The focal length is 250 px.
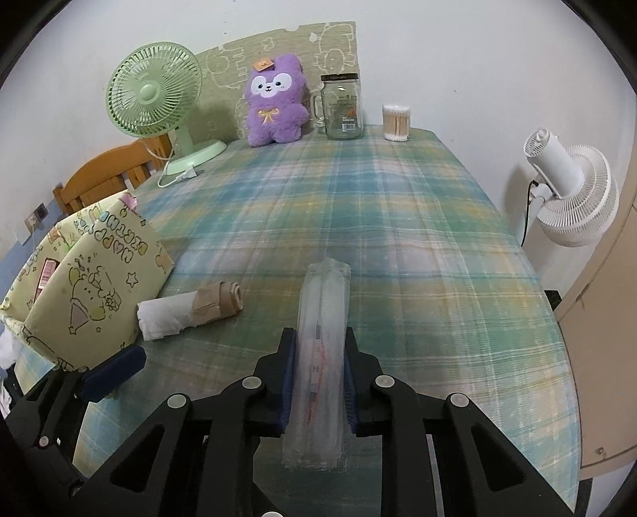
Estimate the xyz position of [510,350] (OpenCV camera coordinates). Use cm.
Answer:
(13.4, 5.3, 12.4)

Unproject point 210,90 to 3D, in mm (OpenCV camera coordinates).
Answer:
(-275, -474, 458)

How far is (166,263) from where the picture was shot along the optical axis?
8.30 inches

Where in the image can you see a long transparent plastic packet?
(322, 358)

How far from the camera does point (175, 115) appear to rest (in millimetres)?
358

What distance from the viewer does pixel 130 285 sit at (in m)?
0.16

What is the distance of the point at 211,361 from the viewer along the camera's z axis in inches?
5.99

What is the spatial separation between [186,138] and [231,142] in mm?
125

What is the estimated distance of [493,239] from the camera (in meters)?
0.20

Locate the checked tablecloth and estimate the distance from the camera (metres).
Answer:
[397, 239], 0.213 metres

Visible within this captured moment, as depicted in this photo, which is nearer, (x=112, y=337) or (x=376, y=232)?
(x=112, y=337)

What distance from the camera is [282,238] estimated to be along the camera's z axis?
0.23 m

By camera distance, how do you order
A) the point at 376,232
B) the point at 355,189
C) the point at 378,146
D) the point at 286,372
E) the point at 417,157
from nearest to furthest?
the point at 286,372 < the point at 376,232 < the point at 355,189 < the point at 417,157 < the point at 378,146

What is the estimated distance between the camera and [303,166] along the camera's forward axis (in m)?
0.35

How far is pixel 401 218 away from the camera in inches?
9.24

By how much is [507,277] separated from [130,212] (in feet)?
1.07

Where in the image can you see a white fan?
(573, 191)

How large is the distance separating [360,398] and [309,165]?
0.35 metres

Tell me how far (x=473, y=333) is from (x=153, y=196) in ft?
1.76

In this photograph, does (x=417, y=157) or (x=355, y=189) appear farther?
(x=417, y=157)
